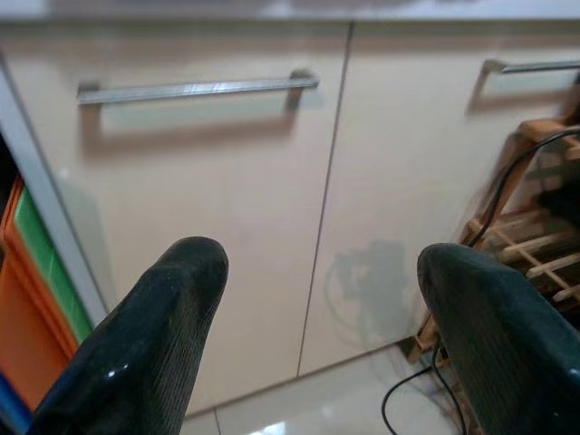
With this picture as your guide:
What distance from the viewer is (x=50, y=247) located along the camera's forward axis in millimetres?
365

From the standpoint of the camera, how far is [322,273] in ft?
1.914

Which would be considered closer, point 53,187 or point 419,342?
point 53,187

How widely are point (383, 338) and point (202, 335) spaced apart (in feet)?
2.698

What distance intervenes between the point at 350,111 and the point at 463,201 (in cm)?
30.6

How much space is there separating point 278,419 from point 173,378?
85.4cm

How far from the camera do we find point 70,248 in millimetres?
373

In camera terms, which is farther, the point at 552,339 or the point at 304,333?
the point at 304,333

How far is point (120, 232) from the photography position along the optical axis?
1.269 ft

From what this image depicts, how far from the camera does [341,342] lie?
2.526 ft

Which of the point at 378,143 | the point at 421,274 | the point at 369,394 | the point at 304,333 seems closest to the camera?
the point at 421,274

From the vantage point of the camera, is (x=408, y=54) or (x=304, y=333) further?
(x=304, y=333)

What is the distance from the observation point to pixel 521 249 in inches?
24.81

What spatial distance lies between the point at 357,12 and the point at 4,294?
0.389m

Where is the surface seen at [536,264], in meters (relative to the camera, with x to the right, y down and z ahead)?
(0.407, 0.078, 0.601)

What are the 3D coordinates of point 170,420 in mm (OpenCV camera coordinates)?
(-22, 37, 67)

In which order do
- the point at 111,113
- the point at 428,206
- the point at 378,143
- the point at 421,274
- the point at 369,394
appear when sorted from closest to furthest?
1. the point at 421,274
2. the point at 111,113
3. the point at 378,143
4. the point at 428,206
5. the point at 369,394

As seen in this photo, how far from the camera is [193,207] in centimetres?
40.3

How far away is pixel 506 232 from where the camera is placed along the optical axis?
639mm

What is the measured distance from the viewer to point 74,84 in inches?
11.13

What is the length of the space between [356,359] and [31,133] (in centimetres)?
83.6

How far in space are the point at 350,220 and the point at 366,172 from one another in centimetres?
8.1

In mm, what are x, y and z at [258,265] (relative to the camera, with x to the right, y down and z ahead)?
(-47, 67, 512)
